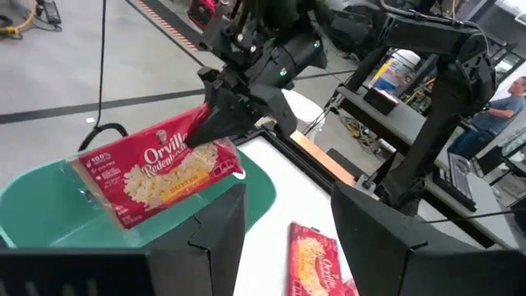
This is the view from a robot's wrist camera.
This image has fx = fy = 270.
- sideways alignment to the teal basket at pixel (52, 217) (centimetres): left: 23.6
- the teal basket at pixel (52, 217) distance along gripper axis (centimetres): 14.0
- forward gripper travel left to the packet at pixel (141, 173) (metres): 0.168
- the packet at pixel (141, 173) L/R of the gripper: left
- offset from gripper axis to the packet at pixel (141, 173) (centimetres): left: 14.6, then down: 6.7
